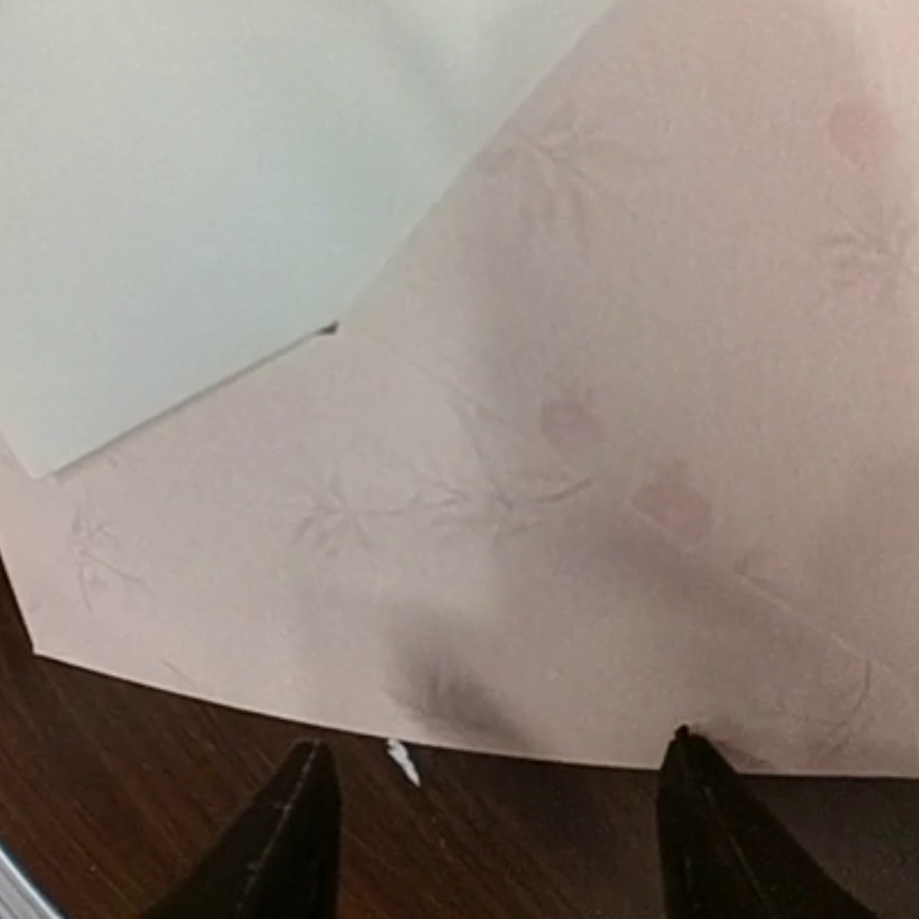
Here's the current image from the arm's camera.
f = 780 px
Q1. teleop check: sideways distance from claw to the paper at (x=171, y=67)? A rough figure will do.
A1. 4 cm left

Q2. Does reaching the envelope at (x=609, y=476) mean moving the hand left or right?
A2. right

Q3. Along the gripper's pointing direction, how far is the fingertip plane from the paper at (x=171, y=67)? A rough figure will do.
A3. 4 cm

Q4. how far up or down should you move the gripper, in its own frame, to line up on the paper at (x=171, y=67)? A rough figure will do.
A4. 9 cm up

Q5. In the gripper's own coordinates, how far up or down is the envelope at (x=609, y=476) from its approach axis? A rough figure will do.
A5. 4 cm up

